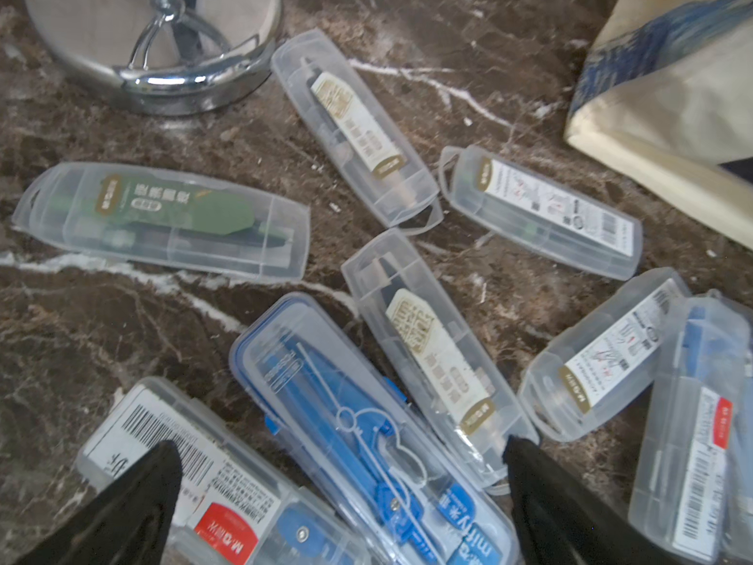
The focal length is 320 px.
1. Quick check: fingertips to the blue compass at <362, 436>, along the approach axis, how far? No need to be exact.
4 centimetres
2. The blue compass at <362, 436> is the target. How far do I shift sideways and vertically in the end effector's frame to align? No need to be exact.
right by 1 centimetre and down by 4 centimetres
